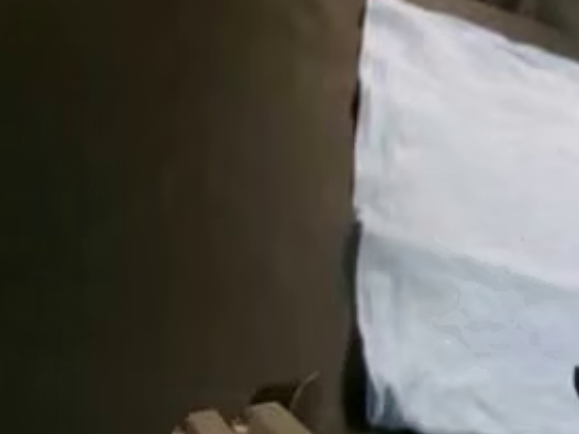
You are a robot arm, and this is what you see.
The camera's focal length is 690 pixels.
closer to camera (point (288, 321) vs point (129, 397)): point (129, 397)
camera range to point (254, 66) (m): 0.487
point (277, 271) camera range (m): 0.355
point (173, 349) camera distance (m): 0.309
